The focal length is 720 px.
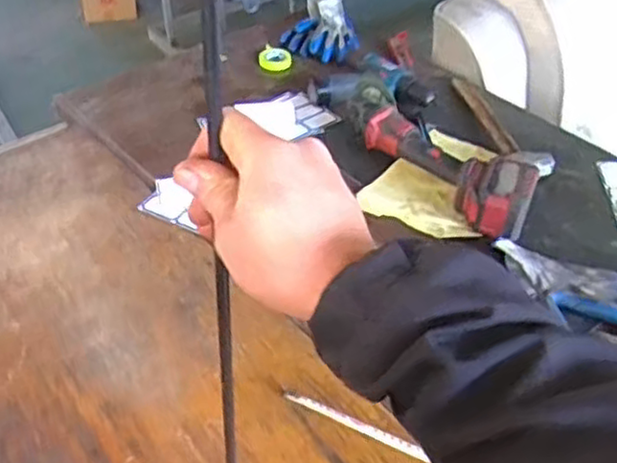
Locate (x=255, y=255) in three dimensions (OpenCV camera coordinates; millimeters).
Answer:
(-29, 13, 386)

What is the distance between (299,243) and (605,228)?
0.904 metres

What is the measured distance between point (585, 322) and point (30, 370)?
0.719 metres

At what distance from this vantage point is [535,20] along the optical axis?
1466mm

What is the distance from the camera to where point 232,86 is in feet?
4.731

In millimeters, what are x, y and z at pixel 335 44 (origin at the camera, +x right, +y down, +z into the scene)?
(56, -388, 1481)

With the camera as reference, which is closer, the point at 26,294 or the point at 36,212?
the point at 26,294

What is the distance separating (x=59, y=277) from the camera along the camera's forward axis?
99.8 centimetres

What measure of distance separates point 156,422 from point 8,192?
0.515 metres

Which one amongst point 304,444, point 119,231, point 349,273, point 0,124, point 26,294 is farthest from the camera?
point 0,124

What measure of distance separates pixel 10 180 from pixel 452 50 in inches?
35.90

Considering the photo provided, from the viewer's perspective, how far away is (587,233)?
1.118 metres

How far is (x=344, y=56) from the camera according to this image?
146.8 cm

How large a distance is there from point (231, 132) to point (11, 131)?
237.8 cm

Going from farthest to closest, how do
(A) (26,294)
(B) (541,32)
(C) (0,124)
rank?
(C) (0,124)
(B) (541,32)
(A) (26,294)

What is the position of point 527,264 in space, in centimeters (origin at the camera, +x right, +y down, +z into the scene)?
(30.3, 4.5, 101.9)

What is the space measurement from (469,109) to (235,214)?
1.000 meters

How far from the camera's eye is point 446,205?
1.154 m

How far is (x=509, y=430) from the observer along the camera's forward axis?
320 millimetres

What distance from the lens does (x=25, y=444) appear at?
81.0 cm

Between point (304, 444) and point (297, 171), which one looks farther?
point (304, 444)

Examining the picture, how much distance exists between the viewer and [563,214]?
3.736ft
